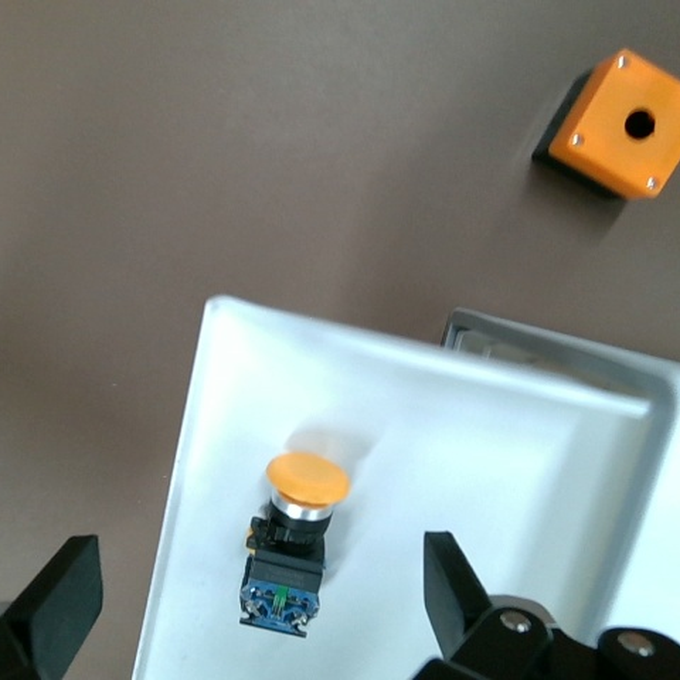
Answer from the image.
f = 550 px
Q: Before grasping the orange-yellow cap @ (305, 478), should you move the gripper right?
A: Yes
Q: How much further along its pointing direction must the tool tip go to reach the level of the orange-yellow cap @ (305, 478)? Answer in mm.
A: 81
